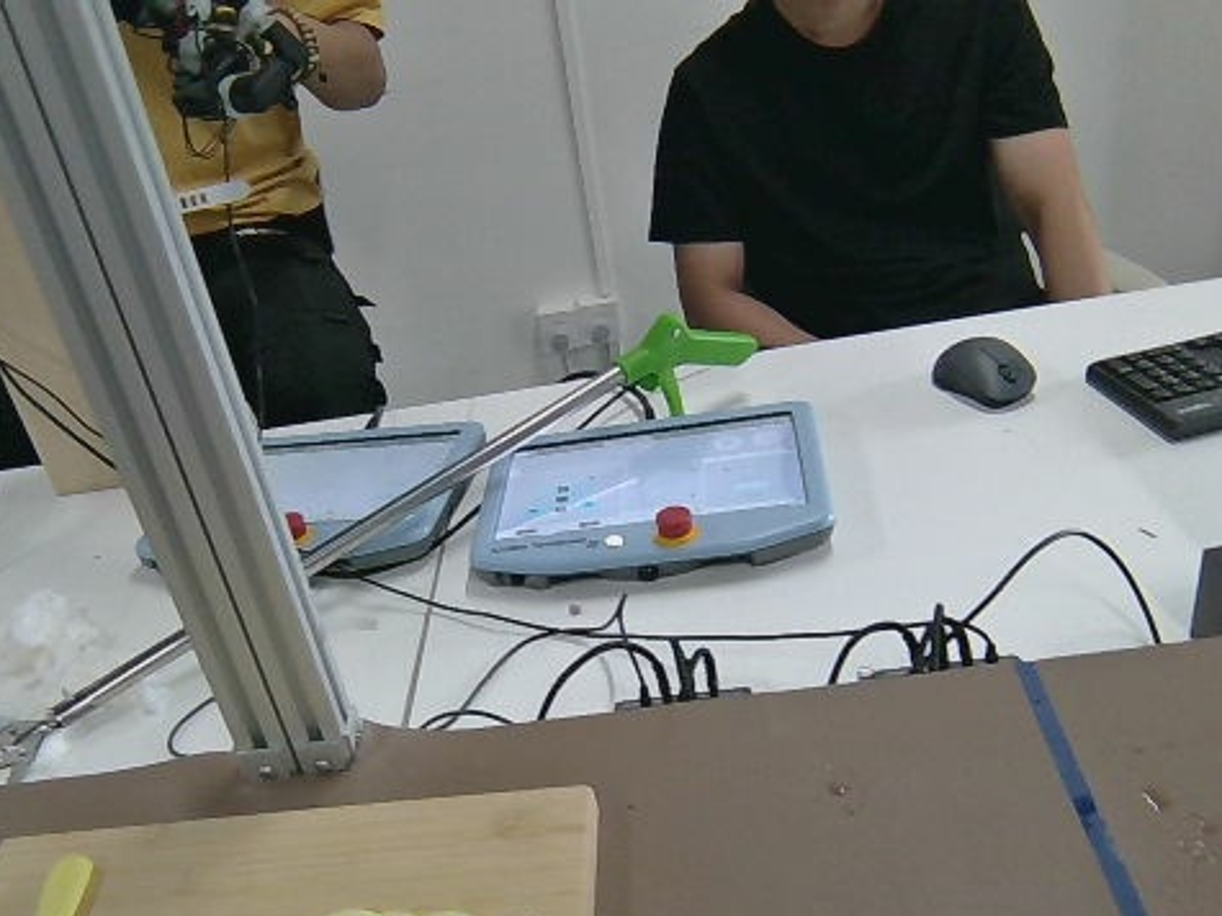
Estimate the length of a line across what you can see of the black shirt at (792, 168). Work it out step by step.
Physical size: about 40.8 cm
Opposite edges: (657, 168), (991, 168)
Size in the image = 991 - 657 = 334 px
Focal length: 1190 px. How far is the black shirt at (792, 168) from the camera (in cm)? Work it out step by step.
Depth = focal length * physical size / size in the image = 1190 * 40.8 / 334 = 145.4 cm
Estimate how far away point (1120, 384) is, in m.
1.05
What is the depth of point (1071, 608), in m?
0.83
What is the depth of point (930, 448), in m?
1.04
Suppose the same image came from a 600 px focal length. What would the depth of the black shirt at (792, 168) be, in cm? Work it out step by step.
Depth = focal length * physical size / size in the image = 600 * 40.8 / 334 = 73.3 cm
